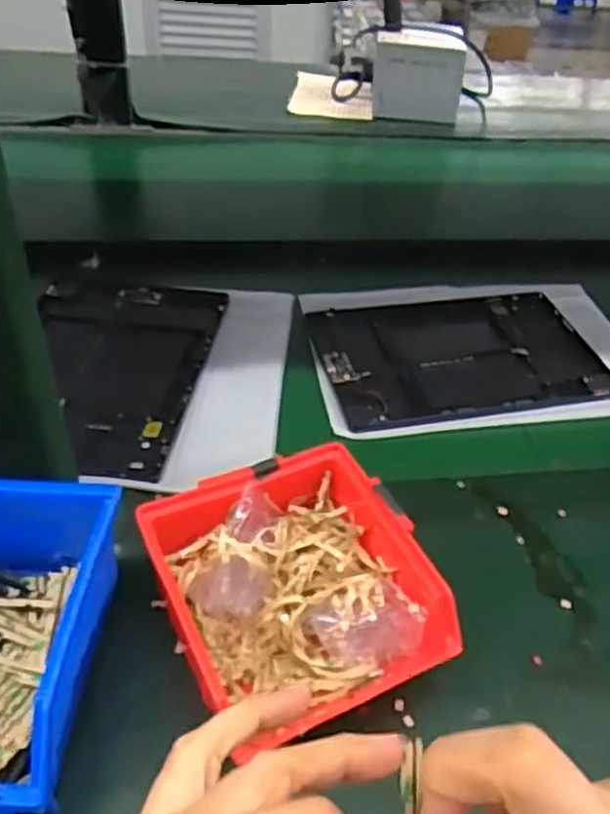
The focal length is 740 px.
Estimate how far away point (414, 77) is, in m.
1.034
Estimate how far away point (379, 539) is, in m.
0.350
